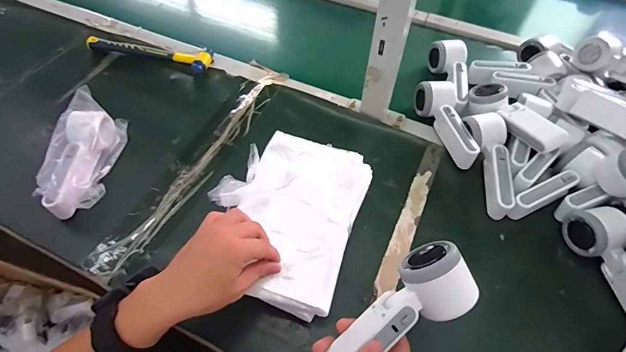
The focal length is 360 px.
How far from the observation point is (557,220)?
1.677 feet

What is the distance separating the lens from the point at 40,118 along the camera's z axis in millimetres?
628

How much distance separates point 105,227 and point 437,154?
496mm

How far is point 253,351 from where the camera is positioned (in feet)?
1.359

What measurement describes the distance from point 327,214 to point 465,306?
0.614ft

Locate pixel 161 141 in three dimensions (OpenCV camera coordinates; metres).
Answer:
(-0.241, -0.055, 0.579)

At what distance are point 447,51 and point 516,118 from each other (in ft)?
0.631

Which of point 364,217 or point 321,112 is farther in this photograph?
point 321,112

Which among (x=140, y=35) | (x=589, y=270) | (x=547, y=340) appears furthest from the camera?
(x=140, y=35)

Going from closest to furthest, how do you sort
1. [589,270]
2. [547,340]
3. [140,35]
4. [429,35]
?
[547,340]
[589,270]
[140,35]
[429,35]

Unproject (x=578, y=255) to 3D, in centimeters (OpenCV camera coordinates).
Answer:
(35.5, 10.6, 48.7)

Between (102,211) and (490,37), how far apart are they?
792 millimetres

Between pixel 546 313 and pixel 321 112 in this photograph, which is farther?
pixel 321 112

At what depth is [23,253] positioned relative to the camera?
1.109 m

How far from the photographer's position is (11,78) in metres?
0.650

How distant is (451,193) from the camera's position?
0.535 metres

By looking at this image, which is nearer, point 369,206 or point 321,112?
point 369,206

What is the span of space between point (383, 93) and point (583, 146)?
0.969ft

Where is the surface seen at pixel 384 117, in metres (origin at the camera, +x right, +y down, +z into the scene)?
(0.119, -0.098, 0.610)

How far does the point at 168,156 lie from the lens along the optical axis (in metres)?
0.566

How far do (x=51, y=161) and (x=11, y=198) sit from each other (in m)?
0.167

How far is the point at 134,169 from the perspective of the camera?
1.794 ft

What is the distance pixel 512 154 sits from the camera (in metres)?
0.533
